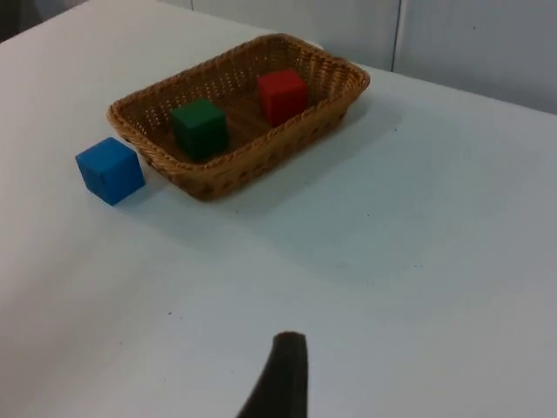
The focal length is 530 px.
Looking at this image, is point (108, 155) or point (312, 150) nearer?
point (108, 155)

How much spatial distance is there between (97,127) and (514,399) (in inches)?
23.31

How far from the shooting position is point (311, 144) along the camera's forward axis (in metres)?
0.677

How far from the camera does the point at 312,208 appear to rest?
0.593m

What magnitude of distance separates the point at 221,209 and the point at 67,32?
55.6cm

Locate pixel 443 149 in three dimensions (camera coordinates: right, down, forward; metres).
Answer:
(0.204, -0.092, 0.657)

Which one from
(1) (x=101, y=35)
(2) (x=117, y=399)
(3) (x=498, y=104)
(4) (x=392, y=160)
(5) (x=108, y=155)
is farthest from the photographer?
(1) (x=101, y=35)

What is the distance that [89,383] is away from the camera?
45.3cm

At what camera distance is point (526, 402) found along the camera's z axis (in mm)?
423

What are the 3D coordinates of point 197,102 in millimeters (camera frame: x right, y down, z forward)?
(-97, -148, 644)

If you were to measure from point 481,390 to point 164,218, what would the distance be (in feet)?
1.186

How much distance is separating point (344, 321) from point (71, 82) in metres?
0.584

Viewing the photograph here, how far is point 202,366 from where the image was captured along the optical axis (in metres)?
0.460

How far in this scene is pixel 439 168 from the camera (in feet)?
2.073

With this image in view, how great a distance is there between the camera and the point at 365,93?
0.756 m

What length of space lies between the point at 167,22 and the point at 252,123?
37.6 centimetres

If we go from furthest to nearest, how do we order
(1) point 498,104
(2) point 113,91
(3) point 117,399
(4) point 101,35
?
(4) point 101,35, (2) point 113,91, (1) point 498,104, (3) point 117,399

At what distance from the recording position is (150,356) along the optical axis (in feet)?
1.539

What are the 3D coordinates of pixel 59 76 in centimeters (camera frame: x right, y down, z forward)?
(-33.7, -22.9, 82.9)

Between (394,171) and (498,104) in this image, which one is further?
(498,104)

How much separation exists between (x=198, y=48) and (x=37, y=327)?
548 millimetres

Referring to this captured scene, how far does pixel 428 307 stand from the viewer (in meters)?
0.492

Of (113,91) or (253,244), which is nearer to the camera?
(253,244)
